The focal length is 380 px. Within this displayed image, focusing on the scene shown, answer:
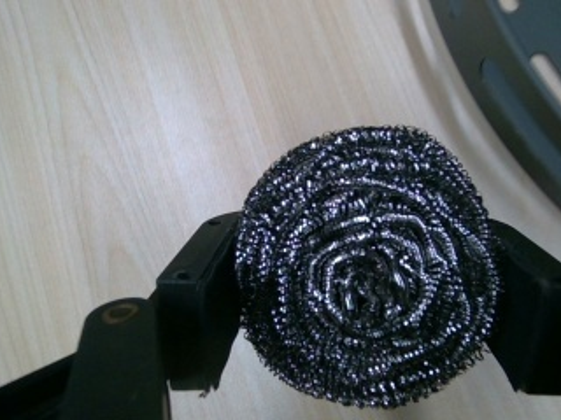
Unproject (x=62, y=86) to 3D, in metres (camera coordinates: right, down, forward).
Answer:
(-0.099, -0.057, 0.183)

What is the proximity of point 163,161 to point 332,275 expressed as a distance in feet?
0.426

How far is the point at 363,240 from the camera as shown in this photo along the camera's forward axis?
6.0cm

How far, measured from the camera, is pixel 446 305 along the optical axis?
0.061 metres

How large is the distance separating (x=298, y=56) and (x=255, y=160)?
0.049 m

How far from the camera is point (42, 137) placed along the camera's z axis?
183mm

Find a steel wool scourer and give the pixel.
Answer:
(367, 263)

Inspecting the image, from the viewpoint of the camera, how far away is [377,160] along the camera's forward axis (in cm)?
6.3

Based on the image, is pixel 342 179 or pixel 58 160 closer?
pixel 342 179

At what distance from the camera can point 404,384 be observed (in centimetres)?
6.5

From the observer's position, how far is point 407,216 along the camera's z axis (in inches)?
2.36

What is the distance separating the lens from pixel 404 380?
6.4 centimetres

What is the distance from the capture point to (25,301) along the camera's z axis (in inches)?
7.06

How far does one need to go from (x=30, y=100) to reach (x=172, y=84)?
6.8cm

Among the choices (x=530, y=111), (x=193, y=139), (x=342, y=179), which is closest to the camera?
(x=342, y=179)

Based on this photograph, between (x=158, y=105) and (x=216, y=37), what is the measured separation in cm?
4.0

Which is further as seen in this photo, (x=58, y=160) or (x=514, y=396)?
(x=58, y=160)

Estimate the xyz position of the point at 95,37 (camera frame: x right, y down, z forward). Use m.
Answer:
(-0.084, -0.079, 0.182)
